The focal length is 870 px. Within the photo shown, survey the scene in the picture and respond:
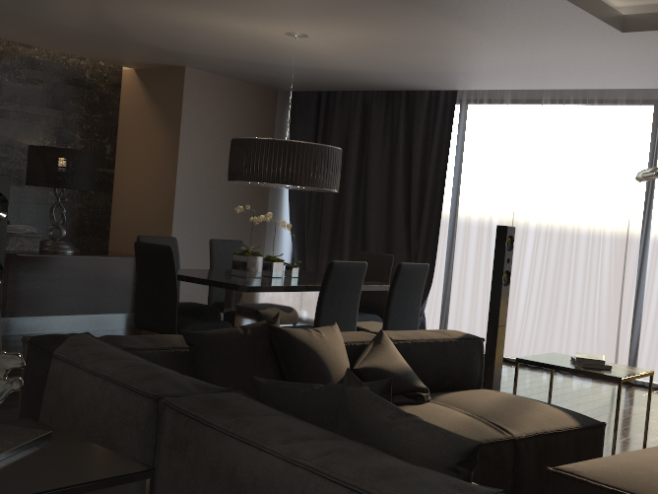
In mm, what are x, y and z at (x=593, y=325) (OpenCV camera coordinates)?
(2377, 709, 7663)

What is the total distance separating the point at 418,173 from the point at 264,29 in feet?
9.25

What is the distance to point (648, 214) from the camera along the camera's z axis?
731 centimetres

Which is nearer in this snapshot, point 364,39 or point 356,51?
point 364,39

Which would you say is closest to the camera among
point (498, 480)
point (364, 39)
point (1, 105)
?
point (498, 480)

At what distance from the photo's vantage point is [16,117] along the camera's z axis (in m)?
8.02

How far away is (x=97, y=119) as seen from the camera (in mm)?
8639

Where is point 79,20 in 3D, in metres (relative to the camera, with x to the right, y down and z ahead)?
(-1.83, -1.67, 6.51)

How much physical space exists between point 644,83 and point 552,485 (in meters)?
4.49

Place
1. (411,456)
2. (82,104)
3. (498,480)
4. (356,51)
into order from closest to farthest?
(411,456), (498,480), (356,51), (82,104)

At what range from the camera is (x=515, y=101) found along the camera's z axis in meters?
8.12

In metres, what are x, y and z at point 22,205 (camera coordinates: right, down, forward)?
(-2.81, -0.38, 8.14)

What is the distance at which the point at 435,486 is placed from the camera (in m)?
1.81

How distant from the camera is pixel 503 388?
268 inches

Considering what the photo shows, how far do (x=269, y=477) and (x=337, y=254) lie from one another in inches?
275

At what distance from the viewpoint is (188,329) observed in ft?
18.0

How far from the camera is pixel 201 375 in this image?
342 cm

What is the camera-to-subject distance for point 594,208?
765 centimetres

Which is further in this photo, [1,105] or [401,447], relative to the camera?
[1,105]

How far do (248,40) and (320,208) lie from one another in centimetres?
286

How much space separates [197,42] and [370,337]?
11.9 ft

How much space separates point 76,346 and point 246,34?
12.4 feet

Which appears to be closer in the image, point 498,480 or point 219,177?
point 498,480
